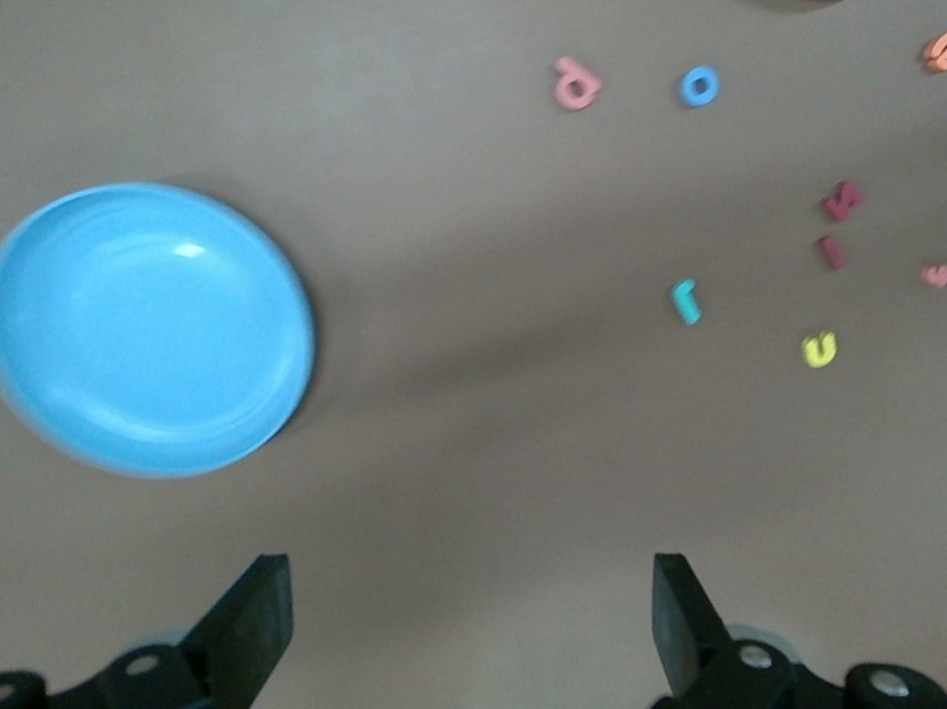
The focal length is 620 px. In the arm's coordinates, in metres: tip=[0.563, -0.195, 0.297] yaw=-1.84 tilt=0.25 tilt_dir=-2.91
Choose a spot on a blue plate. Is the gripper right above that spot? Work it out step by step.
Blue plate: pixel (156, 324)
Spot straight below the gripper: (447, 299)
Error right in the picture ≈ -0.199 m
Error up in the picture ≈ -0.006 m
Picture right, in the arm's axes = (cos(yaw), sin(yaw)) = (cos(-1.84), sin(-1.84)) = (-0.266, -0.964)
Picture up, in the arm's axes = (-sin(yaw), cos(yaw)) = (0.964, -0.266)
Move = error right × picture right + error up × picture up = -0.199 × (-0.266, -0.964) + (-0.006) × (0.964, -0.266) = (0.047, 0.193) m
New position = tip + move = (0.563, -0.195) + (0.047, 0.193) = (0.610, -0.002) m
Distance to move = √(0.047² + 0.193²) = 0.199 m
Lined up (within 0.02 m)? 0.199 ≥ 0.02, so no
